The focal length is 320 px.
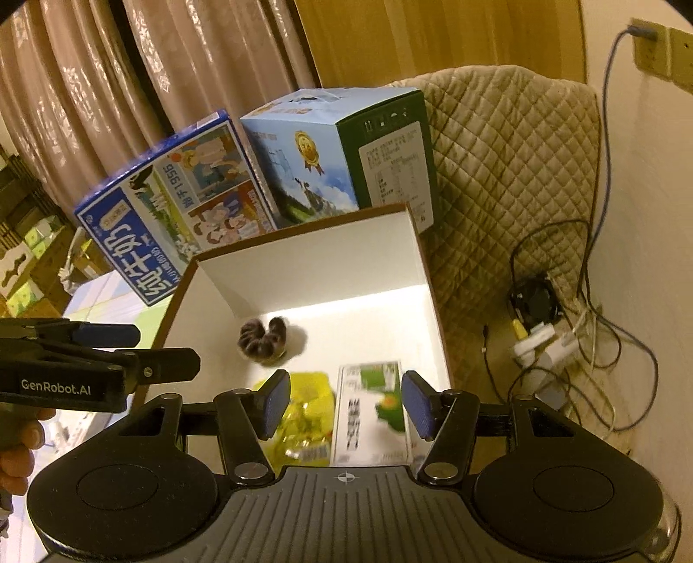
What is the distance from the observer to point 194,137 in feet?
1.223

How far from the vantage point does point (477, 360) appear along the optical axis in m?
0.648

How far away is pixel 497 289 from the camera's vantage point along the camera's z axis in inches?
25.78

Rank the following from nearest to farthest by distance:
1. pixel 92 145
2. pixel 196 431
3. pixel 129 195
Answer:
pixel 196 431
pixel 129 195
pixel 92 145

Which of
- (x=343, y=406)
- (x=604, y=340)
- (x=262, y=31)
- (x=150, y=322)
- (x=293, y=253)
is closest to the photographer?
(x=343, y=406)

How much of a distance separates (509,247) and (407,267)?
1.137 ft

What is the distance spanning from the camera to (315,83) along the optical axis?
1.050 m

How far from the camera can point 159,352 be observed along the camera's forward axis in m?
0.149

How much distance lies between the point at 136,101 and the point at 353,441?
5.158 ft

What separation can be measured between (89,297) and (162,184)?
449 millimetres

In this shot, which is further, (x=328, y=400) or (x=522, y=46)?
(x=522, y=46)

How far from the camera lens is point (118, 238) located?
1.336 feet

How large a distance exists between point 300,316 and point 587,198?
0.590m

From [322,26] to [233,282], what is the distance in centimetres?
40.9

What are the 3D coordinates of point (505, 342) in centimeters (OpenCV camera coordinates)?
(34.0, 9.0, 63.3)

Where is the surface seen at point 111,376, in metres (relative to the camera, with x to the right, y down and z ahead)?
(-0.097, 0.031, 0.106)

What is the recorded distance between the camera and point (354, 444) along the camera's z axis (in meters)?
0.211

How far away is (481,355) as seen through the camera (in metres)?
0.651

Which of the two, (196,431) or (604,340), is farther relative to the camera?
(604,340)

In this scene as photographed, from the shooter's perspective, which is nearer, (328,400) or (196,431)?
(196,431)

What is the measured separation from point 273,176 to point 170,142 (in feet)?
0.585

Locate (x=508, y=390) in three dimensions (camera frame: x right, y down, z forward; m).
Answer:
(0.319, 0.178, 0.569)

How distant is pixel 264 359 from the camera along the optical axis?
13.55 inches
